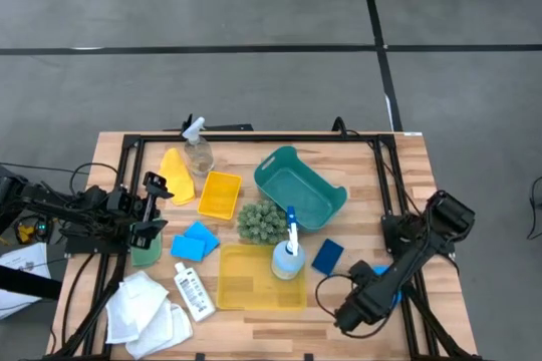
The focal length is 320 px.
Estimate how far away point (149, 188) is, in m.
0.74
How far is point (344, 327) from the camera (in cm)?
73.9
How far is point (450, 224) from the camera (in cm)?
65.3
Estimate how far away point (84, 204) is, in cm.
74.0
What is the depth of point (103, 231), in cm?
89.0
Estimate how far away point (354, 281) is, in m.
0.85
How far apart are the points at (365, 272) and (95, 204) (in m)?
0.69
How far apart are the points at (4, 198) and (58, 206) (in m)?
0.12
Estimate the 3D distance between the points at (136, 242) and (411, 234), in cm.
71.7
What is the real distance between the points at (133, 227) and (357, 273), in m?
0.58
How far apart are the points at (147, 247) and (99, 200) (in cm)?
15.5
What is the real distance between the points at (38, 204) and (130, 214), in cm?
23.4
